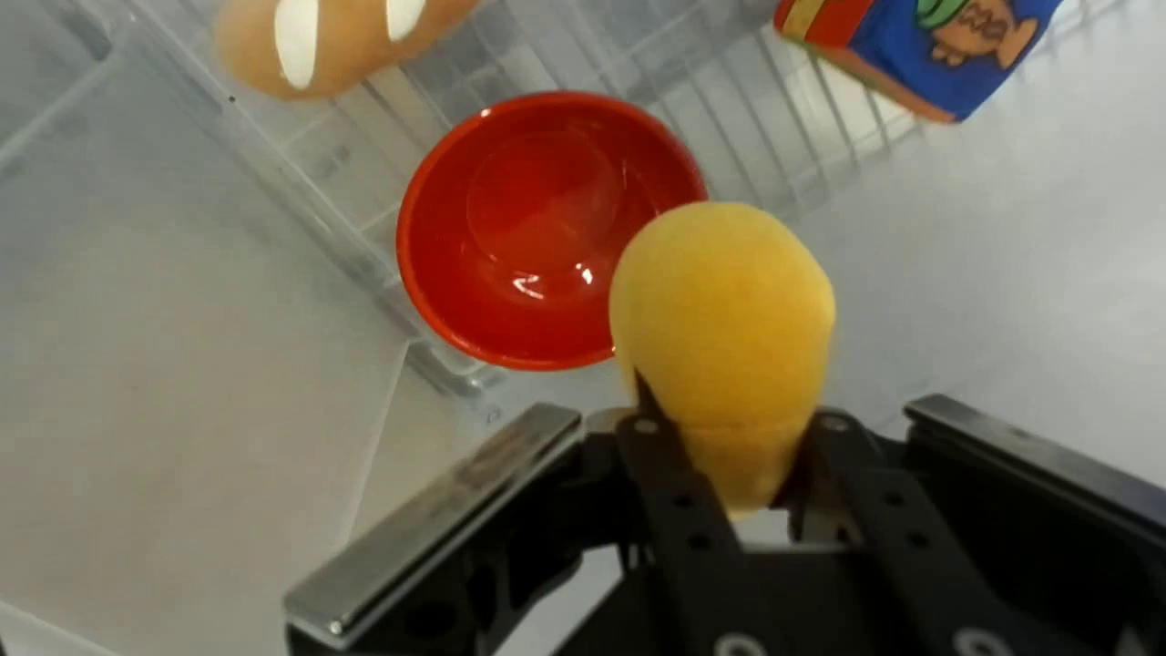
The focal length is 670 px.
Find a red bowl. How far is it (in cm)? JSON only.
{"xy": [547, 228], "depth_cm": 37.9}
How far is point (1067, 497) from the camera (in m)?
0.104
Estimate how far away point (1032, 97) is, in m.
0.389
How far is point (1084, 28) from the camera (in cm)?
37.1
